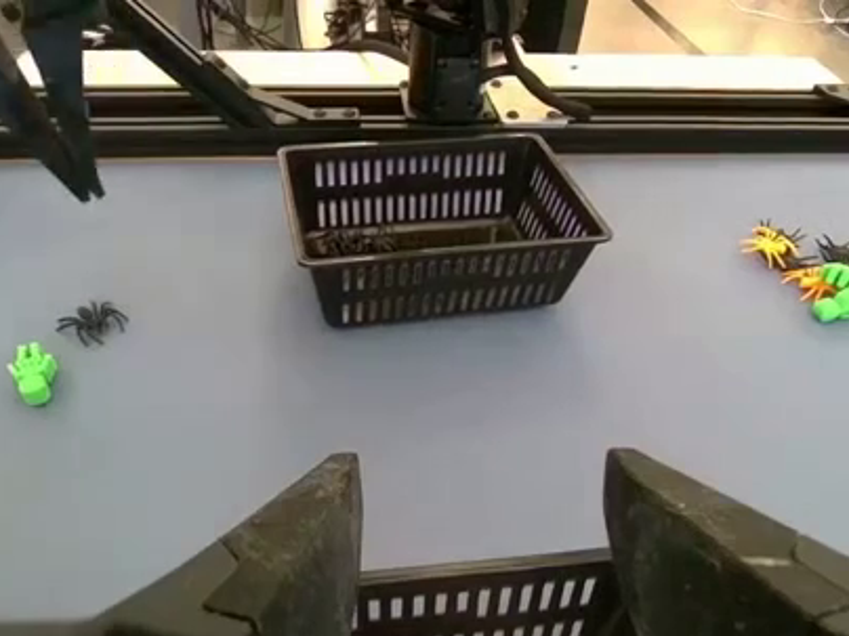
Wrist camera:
In this picture, the spider at (91, 318) is left of the gripper or right?
Left, that's it.
What is the depth gap between the gripper fingertips and the spider at (91, 318), along the approach direction only?
About 9.6 in along the axis.
